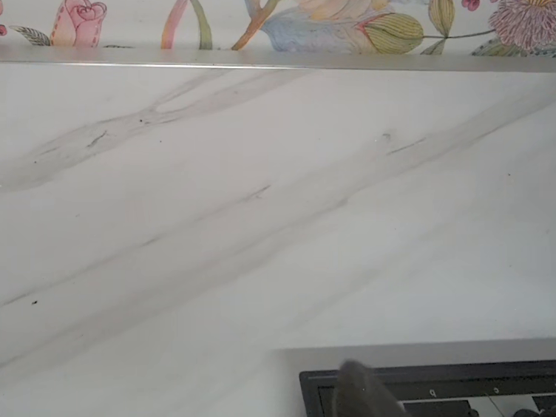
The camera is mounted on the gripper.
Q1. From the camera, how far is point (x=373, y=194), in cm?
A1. Roughly 40.1 centimetres.

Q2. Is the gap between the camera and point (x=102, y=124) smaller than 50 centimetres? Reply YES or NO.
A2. YES.

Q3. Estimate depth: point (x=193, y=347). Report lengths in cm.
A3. It's roughly 30.7 centimetres from the lens.

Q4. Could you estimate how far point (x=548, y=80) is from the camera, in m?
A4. Approximately 0.527 metres.

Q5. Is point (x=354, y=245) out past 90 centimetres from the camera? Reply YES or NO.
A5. NO.

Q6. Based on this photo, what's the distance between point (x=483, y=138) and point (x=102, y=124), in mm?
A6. Straight line: 317 millimetres.

